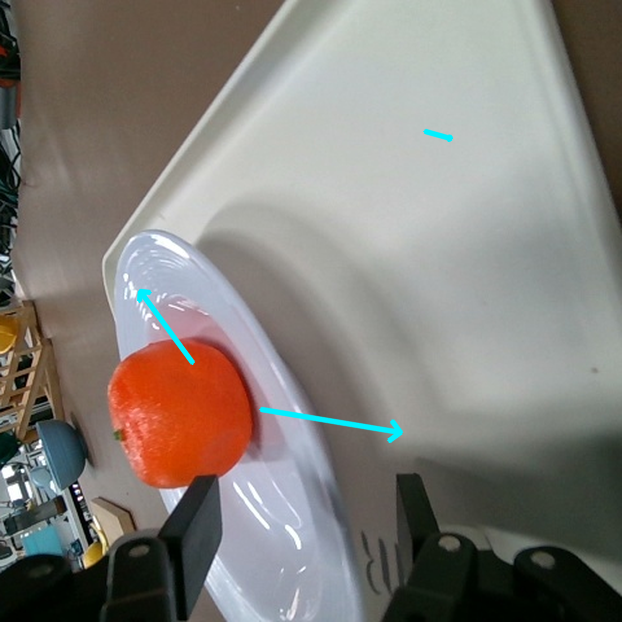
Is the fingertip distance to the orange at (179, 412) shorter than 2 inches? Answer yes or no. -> no
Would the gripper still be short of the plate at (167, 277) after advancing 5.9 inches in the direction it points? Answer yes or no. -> no
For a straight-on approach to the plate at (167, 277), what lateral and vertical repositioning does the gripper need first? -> Slide 2.6 inches left and 2.7 inches up.
